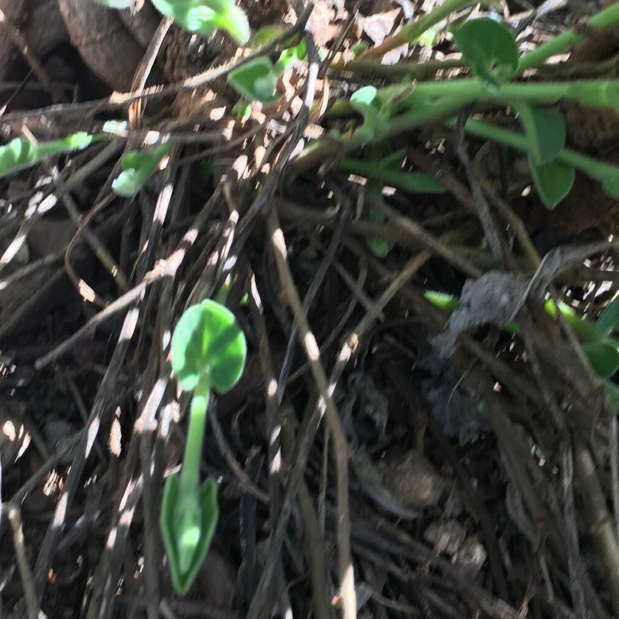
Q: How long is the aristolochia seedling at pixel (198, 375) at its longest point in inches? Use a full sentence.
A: At its longest, the aristolochia seedling at pixel (198, 375) measures roughly 2 in.
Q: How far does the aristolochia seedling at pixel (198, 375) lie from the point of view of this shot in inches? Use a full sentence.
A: The distance from the camera to the aristolochia seedling at pixel (198, 375) comes out to 7 in.
